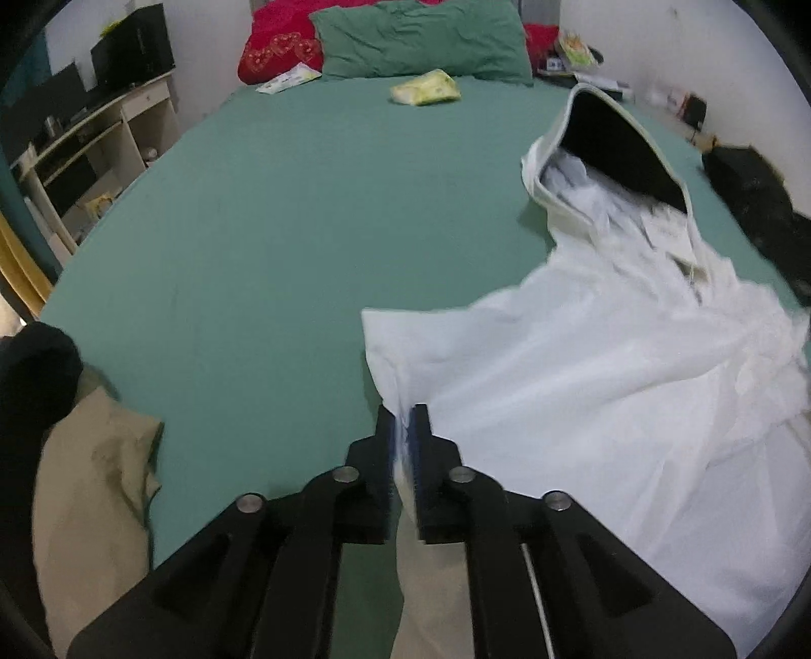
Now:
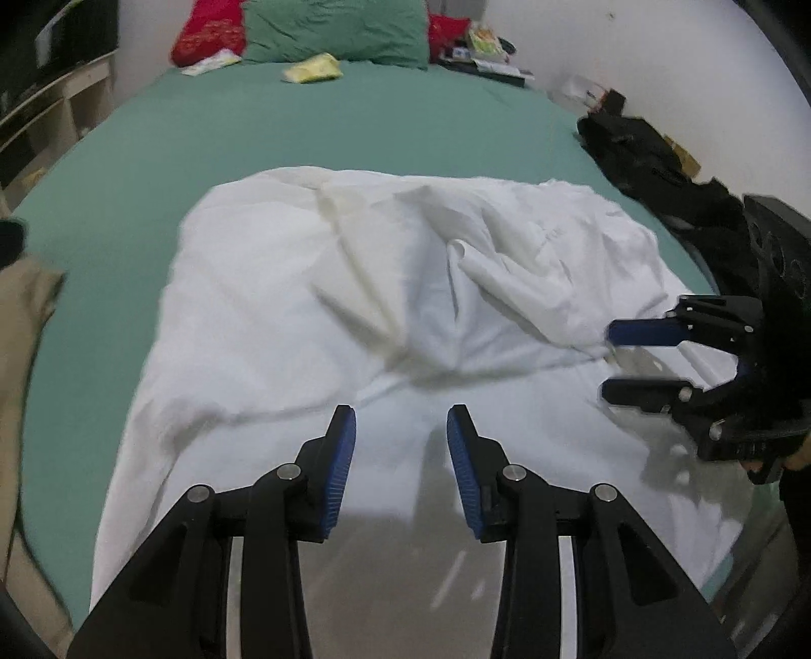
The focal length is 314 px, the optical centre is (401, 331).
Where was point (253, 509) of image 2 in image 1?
on the gripper
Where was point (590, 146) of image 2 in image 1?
[717, 187]
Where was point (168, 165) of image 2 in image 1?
[289, 232]
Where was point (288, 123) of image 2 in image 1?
[445, 171]
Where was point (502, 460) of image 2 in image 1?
on the gripper
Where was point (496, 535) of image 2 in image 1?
on the gripper
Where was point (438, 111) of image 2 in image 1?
hidden
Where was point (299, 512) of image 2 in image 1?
on the gripper
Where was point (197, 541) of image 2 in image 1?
on the gripper
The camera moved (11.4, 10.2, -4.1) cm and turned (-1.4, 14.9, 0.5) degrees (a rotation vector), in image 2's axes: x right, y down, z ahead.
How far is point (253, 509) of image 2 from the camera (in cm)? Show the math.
In image 1: it moves with the camera, so can't triangulate
Depth by eye: about 5.9 cm
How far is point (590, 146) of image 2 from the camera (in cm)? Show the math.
In image 1: (717, 187)
Lens distortion: too large to triangulate
Depth by eye: about 49.3 cm
